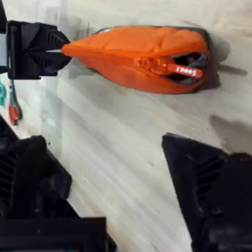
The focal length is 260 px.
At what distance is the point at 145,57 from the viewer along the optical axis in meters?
0.282

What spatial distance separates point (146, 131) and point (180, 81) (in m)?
0.135

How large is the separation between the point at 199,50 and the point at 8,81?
2.223ft

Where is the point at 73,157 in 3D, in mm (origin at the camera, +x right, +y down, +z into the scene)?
(-119, 70, 570)

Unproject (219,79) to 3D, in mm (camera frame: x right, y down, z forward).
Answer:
(112, -56, 319)

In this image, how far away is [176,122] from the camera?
1.211 feet

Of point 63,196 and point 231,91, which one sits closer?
point 231,91

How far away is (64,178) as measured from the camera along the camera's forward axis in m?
0.585

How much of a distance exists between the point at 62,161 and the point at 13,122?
0.885ft

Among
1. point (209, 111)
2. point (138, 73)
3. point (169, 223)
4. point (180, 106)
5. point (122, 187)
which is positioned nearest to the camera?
point (138, 73)

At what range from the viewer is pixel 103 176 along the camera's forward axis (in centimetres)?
50.0

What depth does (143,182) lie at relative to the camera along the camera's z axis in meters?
0.426

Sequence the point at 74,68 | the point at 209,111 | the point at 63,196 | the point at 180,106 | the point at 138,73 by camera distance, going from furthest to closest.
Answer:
the point at 63,196 > the point at 74,68 > the point at 180,106 > the point at 209,111 > the point at 138,73

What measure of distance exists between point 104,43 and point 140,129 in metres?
0.152

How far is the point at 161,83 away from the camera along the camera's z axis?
288 millimetres

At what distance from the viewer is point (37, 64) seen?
0.418 m

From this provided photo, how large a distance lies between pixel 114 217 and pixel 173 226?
5.37 inches

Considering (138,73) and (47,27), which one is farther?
(47,27)

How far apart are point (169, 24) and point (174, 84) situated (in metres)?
0.120

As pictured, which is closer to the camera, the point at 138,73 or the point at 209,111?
the point at 138,73

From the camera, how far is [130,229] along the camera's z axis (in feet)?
1.512

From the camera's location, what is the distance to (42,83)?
635 millimetres

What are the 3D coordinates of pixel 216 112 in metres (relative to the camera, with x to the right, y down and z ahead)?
(0.111, -0.017, 0.326)
